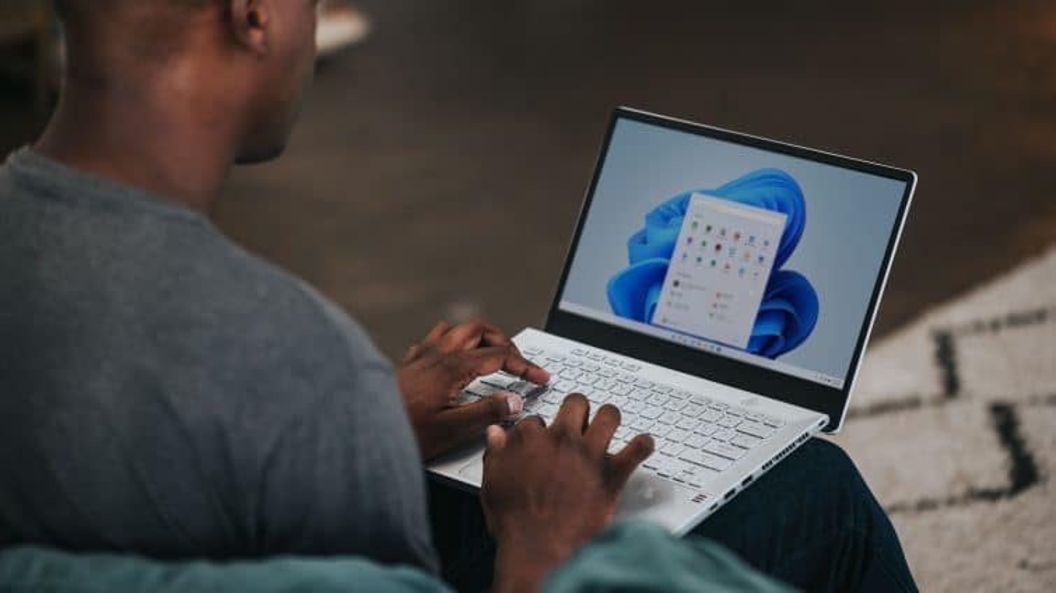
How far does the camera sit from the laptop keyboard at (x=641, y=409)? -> approx. 79.5in
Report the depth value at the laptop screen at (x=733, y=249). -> approx. 82.6in
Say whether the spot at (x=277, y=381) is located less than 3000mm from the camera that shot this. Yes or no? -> yes
